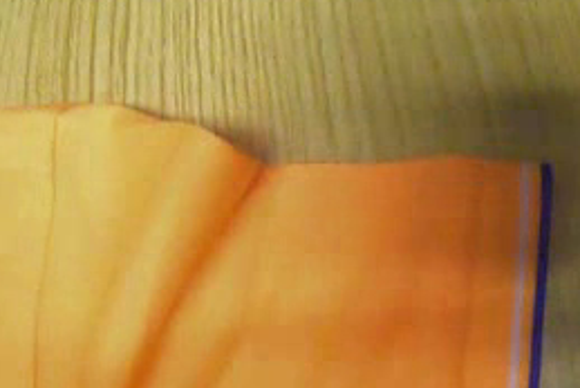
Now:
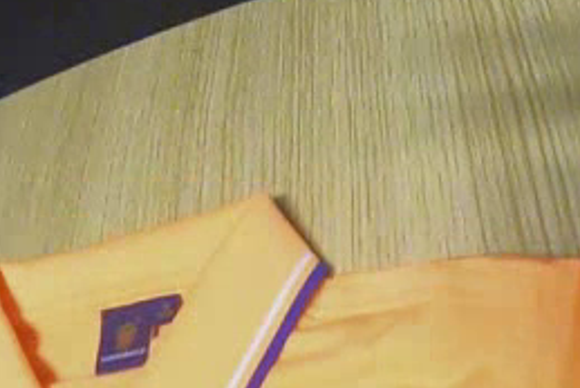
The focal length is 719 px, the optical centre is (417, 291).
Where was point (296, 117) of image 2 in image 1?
out of view
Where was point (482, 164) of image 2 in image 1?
[48, 1]
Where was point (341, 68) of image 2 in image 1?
out of view
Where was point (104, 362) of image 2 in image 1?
out of view
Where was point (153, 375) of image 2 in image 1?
out of view
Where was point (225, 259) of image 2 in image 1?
out of view
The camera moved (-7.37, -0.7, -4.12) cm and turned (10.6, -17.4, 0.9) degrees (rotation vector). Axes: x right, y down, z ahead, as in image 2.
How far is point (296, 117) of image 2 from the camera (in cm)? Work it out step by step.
Same point in image 1: out of view, so can't triangulate
Estimated depth ≈ 29.4 cm
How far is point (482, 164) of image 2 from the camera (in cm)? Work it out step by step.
Same point in image 1: (48, 1)
Lens distortion: too large to triangulate
Estimated depth ≈ 25.8 cm
